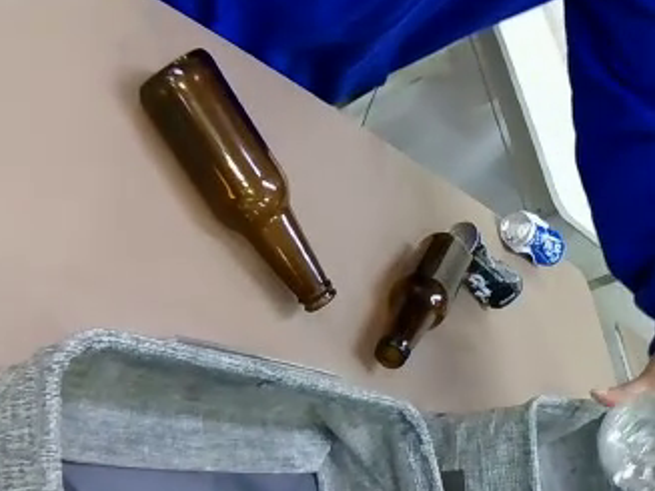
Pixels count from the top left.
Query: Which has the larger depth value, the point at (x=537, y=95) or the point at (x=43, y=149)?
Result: the point at (x=537, y=95)
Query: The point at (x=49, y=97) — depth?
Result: around 0.408 m
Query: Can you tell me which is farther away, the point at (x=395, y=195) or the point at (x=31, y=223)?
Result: the point at (x=395, y=195)
